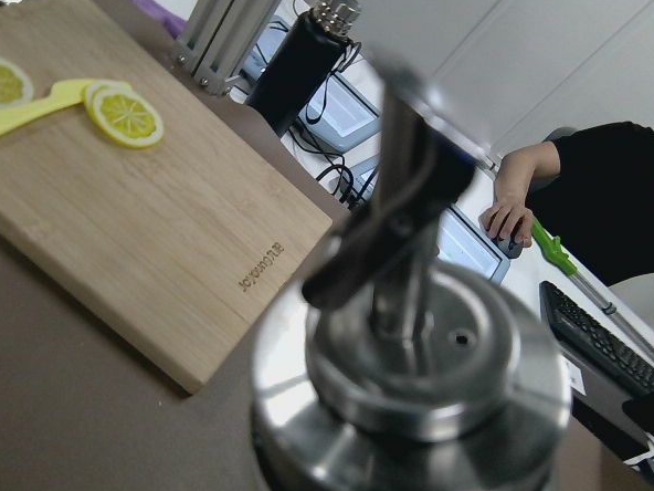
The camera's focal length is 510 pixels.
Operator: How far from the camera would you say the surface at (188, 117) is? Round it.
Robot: About 49 centimetres.
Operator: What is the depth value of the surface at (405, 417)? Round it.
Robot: About 12 centimetres.
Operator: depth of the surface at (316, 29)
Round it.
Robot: About 62 centimetres.
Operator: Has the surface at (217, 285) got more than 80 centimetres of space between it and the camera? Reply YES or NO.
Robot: NO.
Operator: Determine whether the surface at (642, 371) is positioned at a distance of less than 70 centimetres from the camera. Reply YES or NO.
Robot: NO.
